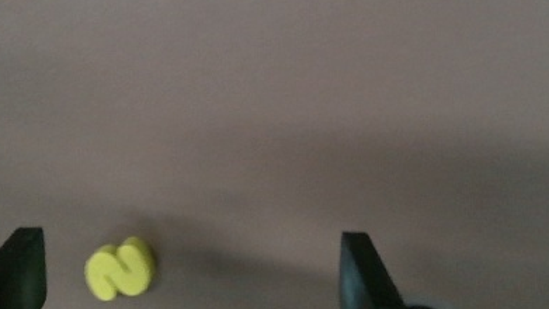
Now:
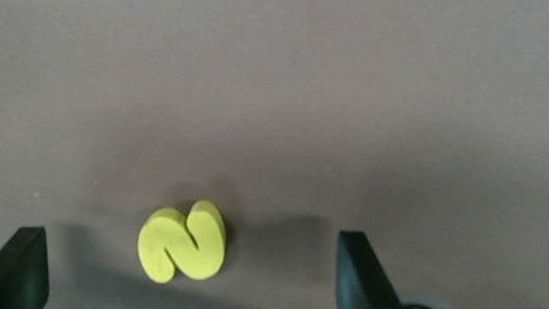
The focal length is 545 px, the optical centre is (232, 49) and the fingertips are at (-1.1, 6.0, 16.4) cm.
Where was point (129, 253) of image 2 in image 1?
[81, 279]
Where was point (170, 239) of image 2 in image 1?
[108, 268]
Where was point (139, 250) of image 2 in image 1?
[87, 277]
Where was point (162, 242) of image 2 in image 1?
[102, 270]
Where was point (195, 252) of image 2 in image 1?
[128, 276]
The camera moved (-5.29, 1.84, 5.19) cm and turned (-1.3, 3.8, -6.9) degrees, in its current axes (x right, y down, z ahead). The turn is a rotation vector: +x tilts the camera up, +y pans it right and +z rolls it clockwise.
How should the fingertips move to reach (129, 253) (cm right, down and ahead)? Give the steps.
Match in image 1: (81, 279)
Lens distortion: small
Without the rotation = (81, 279) rotated by (1.3, -3.8, 6.9) degrees = (16, 247)
Disparity in x = 16 - 129 = -113 px
Pixels from centre = 16 - 232 = -216 px
Depth = (focal length * move right - pixels from centre * move ahead) / disparity = (545 * (-5.29) - (-216) * 5.19) / (-113) = (-2883.05 - (-1121.04)) / (-113) = -1762.01 / (-113) = 15.6 cm
Right of the camera = (x - centre x) * depth / focal length = (129 - 232) * 15.6 / 545 = -2.9 cm
Down from the camera = (y - centre y) * depth / focal length = (253 - 49) * 15.6 / 545 = 5.8 cm
From the fingertips = (right, down, depth) - fingertips = (-2.9, 5.8, 15.6) - (-1.1, 6.0, 16.4) = (-1.8, -0.2, -0.8) cm
Would closing now pinch that exact spot? yes
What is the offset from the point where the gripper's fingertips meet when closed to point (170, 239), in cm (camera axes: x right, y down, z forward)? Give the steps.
Match in image 1: (108, 268)
Lens distortion: small
Without the rotation = (108, 268) rotated by (1.3, -3.8, 6.9) degrees = (46, 239)
Disparity in x = 46 - 170 = -124 px
Pixels from centre = 46 - 232 = -186 px
Depth = (focal length * move right - pixels from centre * move ahead) / disparity = (545 * (-5.29) - (-186) * 5.19) / (-124) = (-2883.05 - (-965.34)) / (-124) = -1917.71 / (-124) = 15.5 cm
Right of the camera = (x - centre x) * depth / focal length = (170 - 232) * 15.5 / 545 = -1.8 cm
Down from the camera = (y - centre y) * depth / focal length = (239 - 49) * 15.5 / 545 = 5.4 cm
From the fingertips = (right, down, depth) - fingertips = (-1.8, 5.4, 15.5) - (-1.1, 6.0, 16.4) = (-0.7, -0.6, -0.9) cm
Would closing now pinch that exact spot? yes
